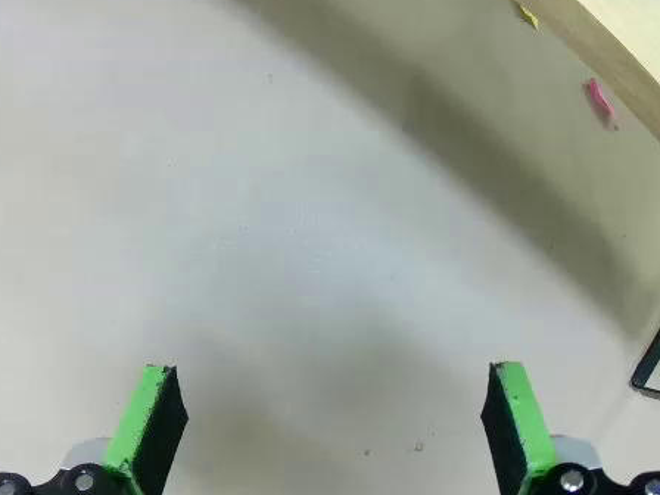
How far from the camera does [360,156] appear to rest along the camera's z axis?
9.96 inches

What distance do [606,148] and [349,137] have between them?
0.15 meters

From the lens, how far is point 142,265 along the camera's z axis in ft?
0.78

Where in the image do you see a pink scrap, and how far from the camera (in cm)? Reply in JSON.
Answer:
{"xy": [598, 99], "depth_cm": 27.5}

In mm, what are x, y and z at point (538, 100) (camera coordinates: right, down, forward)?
(115, -79, 269)

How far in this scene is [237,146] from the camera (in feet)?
0.81

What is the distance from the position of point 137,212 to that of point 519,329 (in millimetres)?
197

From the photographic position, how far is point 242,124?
0.25 m

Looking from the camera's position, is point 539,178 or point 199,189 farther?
point 539,178

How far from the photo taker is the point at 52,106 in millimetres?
233

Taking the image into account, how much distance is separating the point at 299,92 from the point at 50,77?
0.13 metres

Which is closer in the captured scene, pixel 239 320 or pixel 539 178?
pixel 239 320

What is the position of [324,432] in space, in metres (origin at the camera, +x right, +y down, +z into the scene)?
(-0.002, 0.088, 0.244)

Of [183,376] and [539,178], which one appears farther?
[539,178]

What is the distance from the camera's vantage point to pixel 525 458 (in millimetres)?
95

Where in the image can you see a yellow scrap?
(526,15)

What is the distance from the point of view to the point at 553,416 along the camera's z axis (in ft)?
0.86

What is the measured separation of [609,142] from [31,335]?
1.067 ft

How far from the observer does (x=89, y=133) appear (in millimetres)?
236
